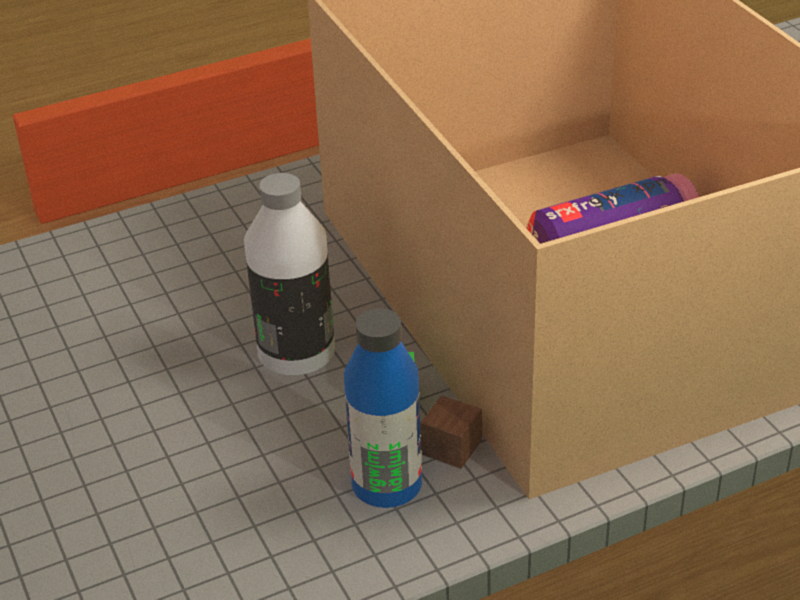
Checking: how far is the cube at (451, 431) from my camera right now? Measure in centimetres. 102.3 cm
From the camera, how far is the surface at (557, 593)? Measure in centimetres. 199.1 cm
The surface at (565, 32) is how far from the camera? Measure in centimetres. 129.7 cm
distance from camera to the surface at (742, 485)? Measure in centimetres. 104.9 cm
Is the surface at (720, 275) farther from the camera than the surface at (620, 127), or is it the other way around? the surface at (620, 127)
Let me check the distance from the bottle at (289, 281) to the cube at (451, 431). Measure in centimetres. 16.8 cm
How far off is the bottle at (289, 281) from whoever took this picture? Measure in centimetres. 107.1 cm
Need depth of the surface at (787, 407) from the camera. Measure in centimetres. 107.9 cm
